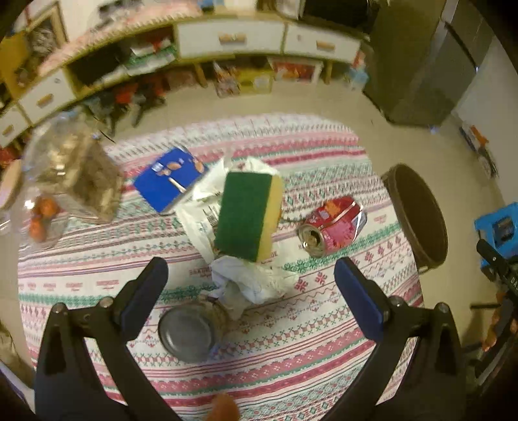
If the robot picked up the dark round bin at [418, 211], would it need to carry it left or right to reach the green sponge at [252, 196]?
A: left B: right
A
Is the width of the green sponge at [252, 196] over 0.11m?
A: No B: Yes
A
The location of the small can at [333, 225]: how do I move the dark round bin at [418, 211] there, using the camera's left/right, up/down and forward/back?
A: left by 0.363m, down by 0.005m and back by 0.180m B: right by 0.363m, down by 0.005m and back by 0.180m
A
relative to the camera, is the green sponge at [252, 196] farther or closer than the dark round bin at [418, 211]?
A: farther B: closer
B
